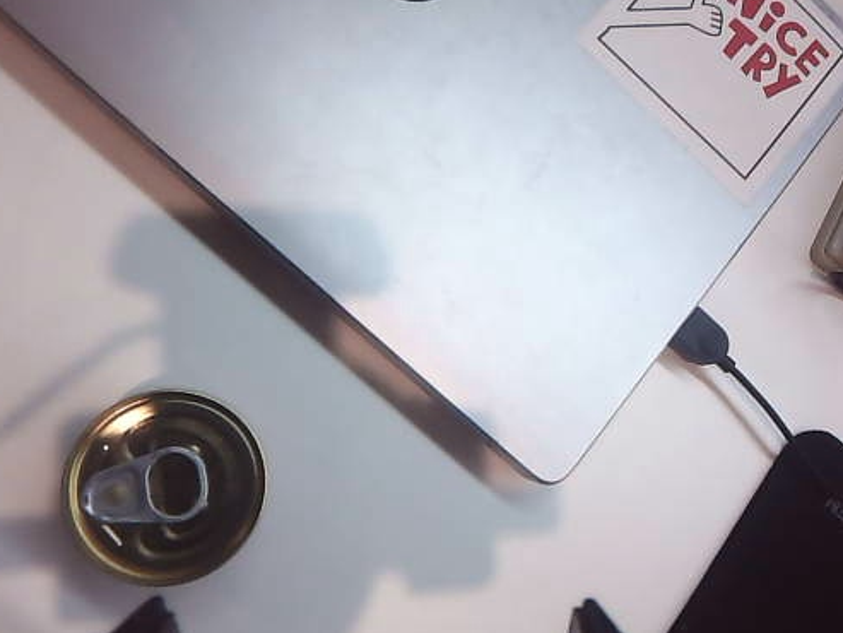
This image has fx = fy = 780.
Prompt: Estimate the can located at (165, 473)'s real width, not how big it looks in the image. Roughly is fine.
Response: Roughly 0.05 m

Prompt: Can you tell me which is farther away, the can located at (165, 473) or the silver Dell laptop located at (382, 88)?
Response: The silver Dell laptop

